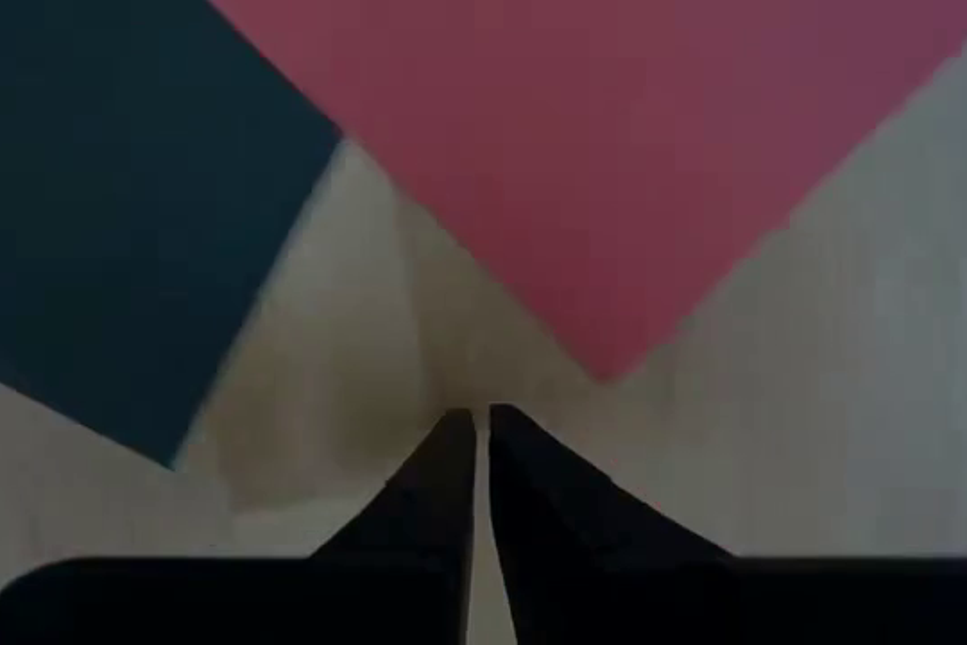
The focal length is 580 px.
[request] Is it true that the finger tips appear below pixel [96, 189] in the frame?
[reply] Yes.
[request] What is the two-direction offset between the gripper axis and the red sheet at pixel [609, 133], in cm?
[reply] 2.4 cm to the right, 5.1 cm up.
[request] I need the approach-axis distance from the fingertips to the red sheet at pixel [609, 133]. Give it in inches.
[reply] Approximately 0.6 in.
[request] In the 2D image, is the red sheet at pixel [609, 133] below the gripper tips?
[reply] No.
